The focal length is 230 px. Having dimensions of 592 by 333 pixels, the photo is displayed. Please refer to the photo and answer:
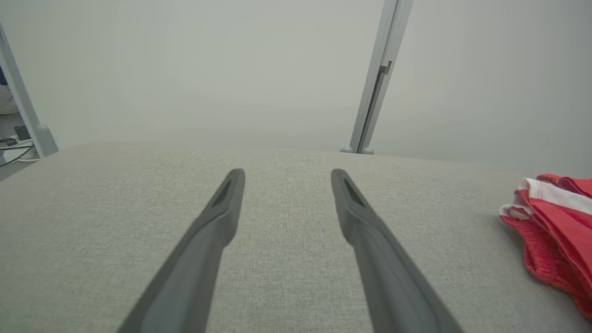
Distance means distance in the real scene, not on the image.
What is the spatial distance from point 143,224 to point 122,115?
62.5 cm

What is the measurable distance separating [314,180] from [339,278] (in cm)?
14.9

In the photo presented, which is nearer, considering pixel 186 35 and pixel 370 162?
pixel 370 162

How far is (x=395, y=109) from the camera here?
2.240 ft

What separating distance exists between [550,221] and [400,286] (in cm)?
26.7

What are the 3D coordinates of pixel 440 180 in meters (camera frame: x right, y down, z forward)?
(0.232, 0.033, 0.360)

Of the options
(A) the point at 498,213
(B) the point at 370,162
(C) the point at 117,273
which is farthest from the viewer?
(B) the point at 370,162

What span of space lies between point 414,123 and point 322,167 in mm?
486

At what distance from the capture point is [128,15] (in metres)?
0.55

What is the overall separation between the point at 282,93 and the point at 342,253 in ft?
1.72

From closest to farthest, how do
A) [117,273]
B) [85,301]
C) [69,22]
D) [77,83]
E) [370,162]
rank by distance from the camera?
[85,301]
[117,273]
[370,162]
[69,22]
[77,83]

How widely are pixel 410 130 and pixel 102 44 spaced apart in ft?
3.00

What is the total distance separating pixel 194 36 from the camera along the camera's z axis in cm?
58.0

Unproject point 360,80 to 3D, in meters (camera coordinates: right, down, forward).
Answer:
(0.184, -0.220, 0.634)

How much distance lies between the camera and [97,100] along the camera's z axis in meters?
0.66

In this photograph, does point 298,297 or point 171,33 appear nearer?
point 298,297

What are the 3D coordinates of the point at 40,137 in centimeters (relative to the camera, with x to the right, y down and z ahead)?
(-85.7, -7.3, 72.6)

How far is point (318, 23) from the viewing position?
1.851ft

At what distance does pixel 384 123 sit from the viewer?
27.78 inches

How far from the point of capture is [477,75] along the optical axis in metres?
0.63

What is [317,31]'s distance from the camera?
0.57 metres

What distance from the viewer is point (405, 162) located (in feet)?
1.37

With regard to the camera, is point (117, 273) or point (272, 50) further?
point (272, 50)
